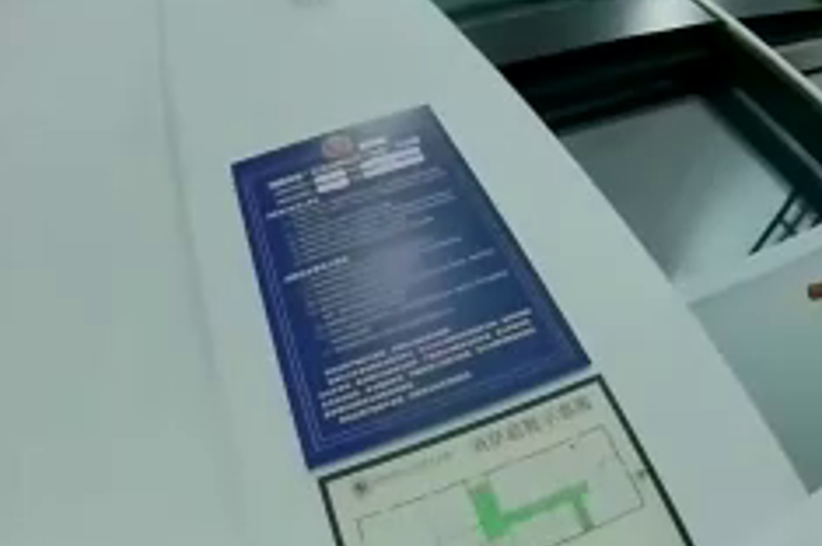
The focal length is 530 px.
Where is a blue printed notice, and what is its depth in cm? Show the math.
Location: (411, 316)
Edges: (269, 318), (508, 238)
Size in the image = sqrt((508 - 269)**2 + (318 - 238)**2) = 252 px
Physical size ~ 29.1 cm
Depth = focal length * physical size / size in the image = 530 * 29.1 / 252 = 61.2 cm
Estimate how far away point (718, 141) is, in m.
1.29
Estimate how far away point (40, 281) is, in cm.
66.8
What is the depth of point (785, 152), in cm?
121.4
